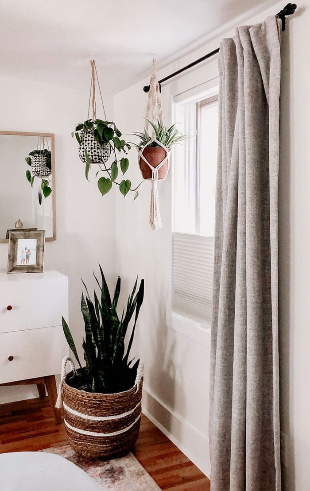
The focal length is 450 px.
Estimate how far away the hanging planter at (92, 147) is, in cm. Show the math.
Edge pixels: (92, 130), (92, 164)
Real size ≈ 19.8 cm
Size in the image = 164 - 130 = 34 px
Depth = focal length · real size / size in the image = 450 · 19.8 / 34 = 262.1 cm
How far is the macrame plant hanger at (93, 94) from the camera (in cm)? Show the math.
Edge pixels: (94, 60), (93, 121)
Real size ≈ 39.5 cm
Size in the image = √((94 - 93)² + (121 - 60)²) = 61 px
Depth = focal length · real size / size in the image = 450 · 39.5 / 61 = 291.4 cm
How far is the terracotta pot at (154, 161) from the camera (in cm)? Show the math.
Edge pixels: (150, 146), (150, 179)
Real size ≈ 17.7 cm
Size in the image = 179 - 146 = 33 px
Depth = focal length · real size / size in the image = 450 · 17.7 / 33 = 241.4 cm
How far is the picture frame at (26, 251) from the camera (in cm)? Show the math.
Edge pixels: (26, 230), (26, 273)
Real size ≈ 29.1 cm
Size in the image = 273 - 230 = 43 px
Depth = focal length · real size / size in the image = 450 · 29.1 / 43 = 304.5 cm
